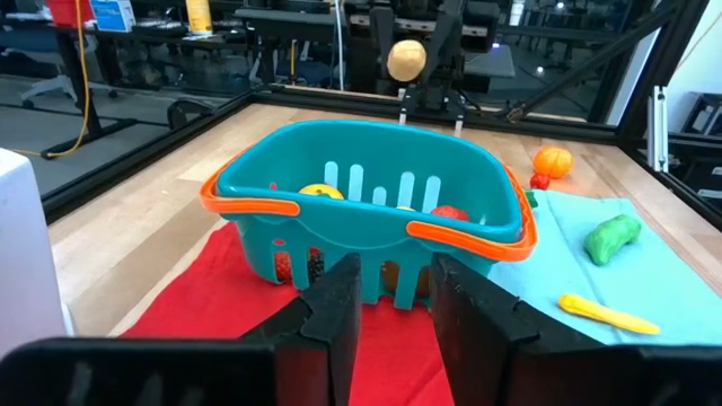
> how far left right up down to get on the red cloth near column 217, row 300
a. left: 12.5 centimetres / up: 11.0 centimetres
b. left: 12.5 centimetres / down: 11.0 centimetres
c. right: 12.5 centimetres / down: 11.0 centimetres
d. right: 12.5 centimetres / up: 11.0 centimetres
b.
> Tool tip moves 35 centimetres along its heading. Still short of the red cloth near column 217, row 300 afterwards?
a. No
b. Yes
a.
